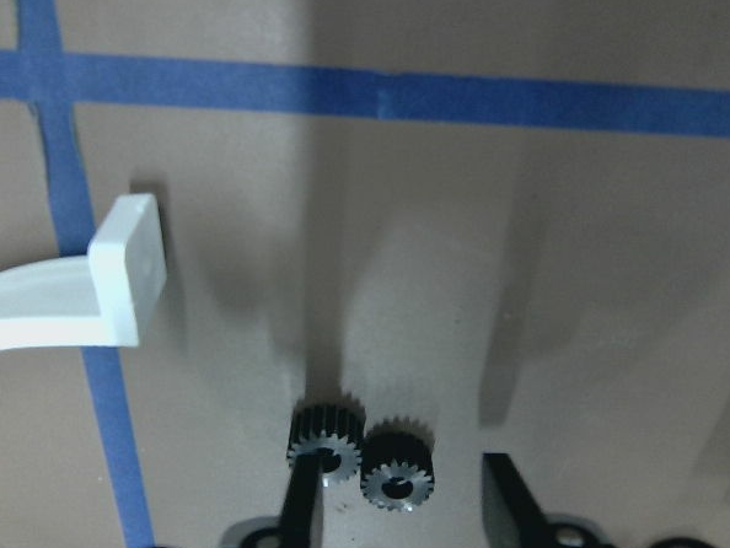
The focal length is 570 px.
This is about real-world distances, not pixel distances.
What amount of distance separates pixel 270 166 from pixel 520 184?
5.7cm

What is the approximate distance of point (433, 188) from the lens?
132mm

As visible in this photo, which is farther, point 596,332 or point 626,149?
point 596,332

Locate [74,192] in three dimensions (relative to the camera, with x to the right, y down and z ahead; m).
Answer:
(-0.067, -0.019, 0.131)

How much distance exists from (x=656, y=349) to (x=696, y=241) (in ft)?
0.105

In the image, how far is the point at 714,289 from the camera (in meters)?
0.146

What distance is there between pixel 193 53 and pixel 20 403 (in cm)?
11.3

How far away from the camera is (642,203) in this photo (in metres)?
0.135

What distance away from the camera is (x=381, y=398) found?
0.531 ft

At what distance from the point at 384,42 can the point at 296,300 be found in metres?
0.065

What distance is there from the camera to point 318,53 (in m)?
0.118

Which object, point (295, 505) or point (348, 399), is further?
point (348, 399)

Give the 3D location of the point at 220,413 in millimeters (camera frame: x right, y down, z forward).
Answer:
(-42, 40, 164)

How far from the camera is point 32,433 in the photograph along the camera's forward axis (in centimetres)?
16.7

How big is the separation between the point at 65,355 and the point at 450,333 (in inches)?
4.10

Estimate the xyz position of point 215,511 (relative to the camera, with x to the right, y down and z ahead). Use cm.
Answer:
(-4.8, 7.7, 18.3)

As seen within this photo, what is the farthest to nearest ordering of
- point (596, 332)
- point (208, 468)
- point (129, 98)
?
point (208, 468)
point (596, 332)
point (129, 98)

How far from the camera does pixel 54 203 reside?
13.3 centimetres

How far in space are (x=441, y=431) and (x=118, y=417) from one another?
0.310 ft

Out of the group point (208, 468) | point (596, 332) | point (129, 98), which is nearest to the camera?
point (129, 98)

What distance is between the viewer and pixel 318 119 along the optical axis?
0.124 m

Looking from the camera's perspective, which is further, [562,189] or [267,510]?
[267,510]

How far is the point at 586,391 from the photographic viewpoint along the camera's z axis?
0.161m
